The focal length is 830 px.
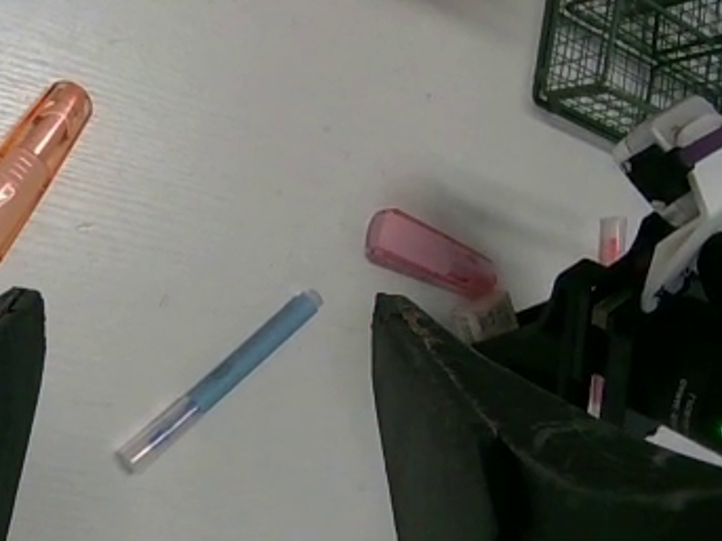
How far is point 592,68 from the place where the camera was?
53.4 cm

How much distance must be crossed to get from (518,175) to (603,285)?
0.466 feet

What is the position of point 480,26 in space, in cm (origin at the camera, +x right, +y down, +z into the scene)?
(6.8, -14.0, 47.8)

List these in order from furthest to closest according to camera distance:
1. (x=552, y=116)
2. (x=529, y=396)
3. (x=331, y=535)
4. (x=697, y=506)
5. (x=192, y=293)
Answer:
(x=552, y=116)
(x=331, y=535)
(x=192, y=293)
(x=529, y=396)
(x=697, y=506)

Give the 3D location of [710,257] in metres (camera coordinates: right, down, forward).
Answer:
(0.141, -0.006, 0.362)

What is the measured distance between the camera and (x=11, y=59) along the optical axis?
320 mm

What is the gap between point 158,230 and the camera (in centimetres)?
36.0

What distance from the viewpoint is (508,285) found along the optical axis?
489mm

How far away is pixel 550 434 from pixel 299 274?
1.055 ft

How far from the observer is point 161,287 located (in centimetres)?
36.0

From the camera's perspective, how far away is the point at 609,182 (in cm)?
54.3

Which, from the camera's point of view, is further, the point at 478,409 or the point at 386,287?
the point at 386,287

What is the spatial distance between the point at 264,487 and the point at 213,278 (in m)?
0.10

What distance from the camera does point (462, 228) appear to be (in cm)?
46.8

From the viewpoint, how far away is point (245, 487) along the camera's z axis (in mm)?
387

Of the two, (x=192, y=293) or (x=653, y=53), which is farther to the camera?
(x=653, y=53)

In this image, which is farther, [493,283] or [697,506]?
[493,283]

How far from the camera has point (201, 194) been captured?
372 millimetres

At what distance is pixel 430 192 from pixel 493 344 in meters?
0.09

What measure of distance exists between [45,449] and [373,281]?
182 mm

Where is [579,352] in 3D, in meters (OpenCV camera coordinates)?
(0.093, 0.035, 0.376)

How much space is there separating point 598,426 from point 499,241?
0.40 m

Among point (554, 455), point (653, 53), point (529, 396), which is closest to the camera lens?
point (554, 455)
